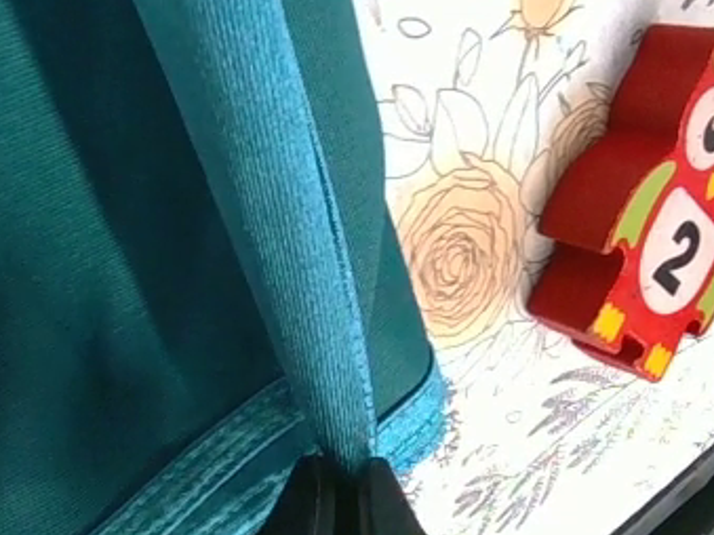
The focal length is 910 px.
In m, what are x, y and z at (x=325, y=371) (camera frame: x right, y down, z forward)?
(-0.005, 0.015, 0.129)

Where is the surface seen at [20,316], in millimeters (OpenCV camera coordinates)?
(-48, 7, 128)

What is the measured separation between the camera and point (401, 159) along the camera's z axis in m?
0.169

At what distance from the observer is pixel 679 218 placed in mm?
198

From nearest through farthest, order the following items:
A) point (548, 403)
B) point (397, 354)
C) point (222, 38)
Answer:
point (222, 38) → point (397, 354) → point (548, 403)

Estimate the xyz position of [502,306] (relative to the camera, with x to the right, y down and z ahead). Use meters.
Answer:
(0.032, 0.009, 0.197)

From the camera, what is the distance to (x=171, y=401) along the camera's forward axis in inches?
5.81

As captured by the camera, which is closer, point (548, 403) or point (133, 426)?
point (133, 426)

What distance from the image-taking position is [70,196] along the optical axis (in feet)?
0.425

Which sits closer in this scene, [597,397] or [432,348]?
[432,348]

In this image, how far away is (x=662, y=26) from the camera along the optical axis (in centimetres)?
20.1

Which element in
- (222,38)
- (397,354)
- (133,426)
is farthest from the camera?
(397,354)

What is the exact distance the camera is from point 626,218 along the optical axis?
18.6cm

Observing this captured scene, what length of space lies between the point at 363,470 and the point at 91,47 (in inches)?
2.76

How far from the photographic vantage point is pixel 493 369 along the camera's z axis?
201mm

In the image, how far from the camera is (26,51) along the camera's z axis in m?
0.122

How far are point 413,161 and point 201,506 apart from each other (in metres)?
0.073

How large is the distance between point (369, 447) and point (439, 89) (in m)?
0.071

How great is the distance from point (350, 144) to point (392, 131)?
0.018 m

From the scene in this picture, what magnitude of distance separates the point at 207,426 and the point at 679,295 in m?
0.115

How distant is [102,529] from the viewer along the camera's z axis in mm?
142

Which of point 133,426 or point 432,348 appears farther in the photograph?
point 432,348

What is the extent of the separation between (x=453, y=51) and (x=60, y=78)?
74mm
